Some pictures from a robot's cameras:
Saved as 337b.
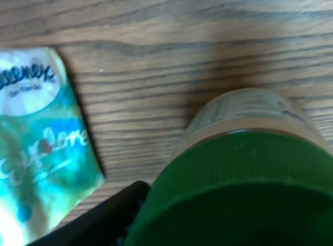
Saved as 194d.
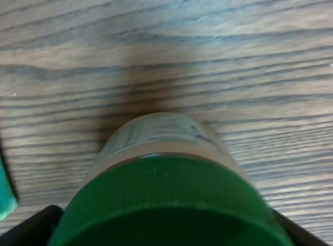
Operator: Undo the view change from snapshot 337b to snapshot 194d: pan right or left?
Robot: left
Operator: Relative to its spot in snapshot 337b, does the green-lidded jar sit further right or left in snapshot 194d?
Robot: left
